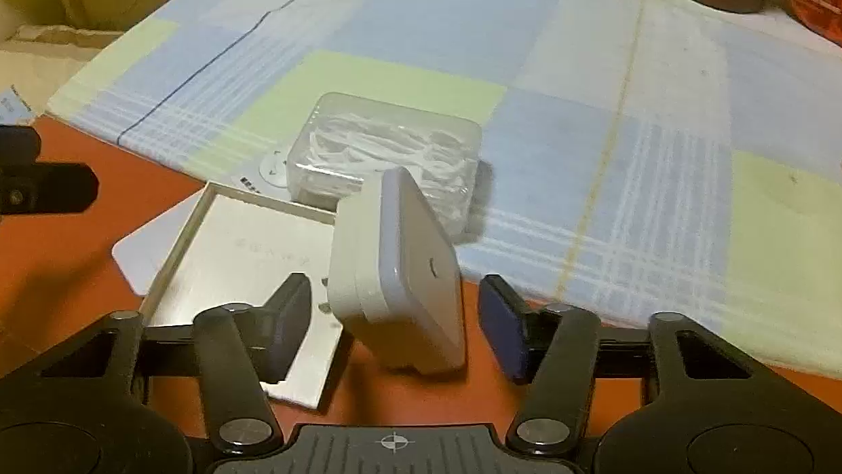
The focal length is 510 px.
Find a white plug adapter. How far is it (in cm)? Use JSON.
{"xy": [395, 271], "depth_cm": 15.3}
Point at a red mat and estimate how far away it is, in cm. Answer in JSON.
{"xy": [55, 237], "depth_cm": 25.7}
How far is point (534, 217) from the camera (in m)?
0.237
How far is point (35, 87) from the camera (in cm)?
95.4
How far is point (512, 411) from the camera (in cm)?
17.2
